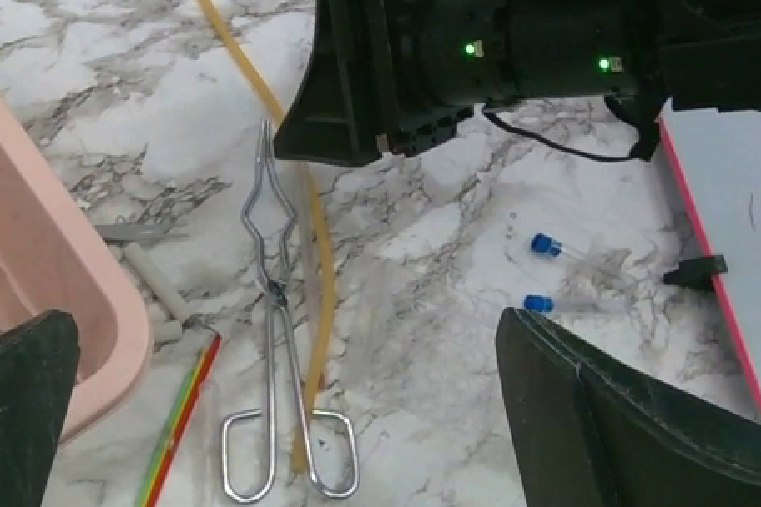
### Suppose the pink tub @ x=12, y=184 gets nudged to the right in the picture; would it end up more centred?
(A) no
(B) yes
B

### In a y-up frame laid over the photo, is the y component of the offset vector from the stick @ x=164, y=467 toward the tube @ x=254, y=77 positive or negative?
(A) negative
(B) positive
B

### In top-left-origin pixel coordinates, would checking whether the y of the tube @ x=254, y=77 exceeds the y of the stick @ x=164, y=467 return true?
(A) no
(B) yes
A

### Does the pink tub @ x=12, y=184 come after or before the image centre in a right-to-left scan?
(A) after
(B) before
A

